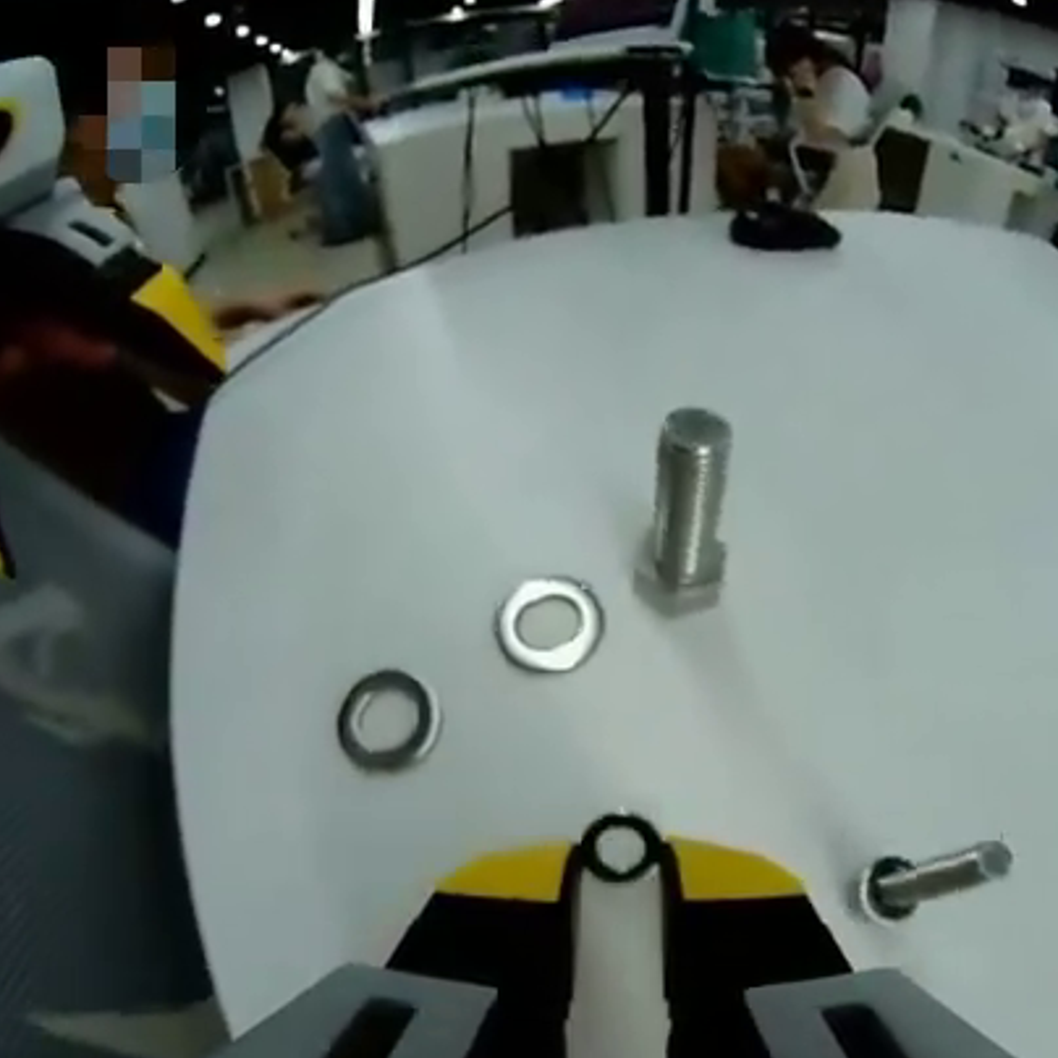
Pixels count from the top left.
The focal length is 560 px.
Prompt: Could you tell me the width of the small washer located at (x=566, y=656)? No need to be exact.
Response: 3 cm.

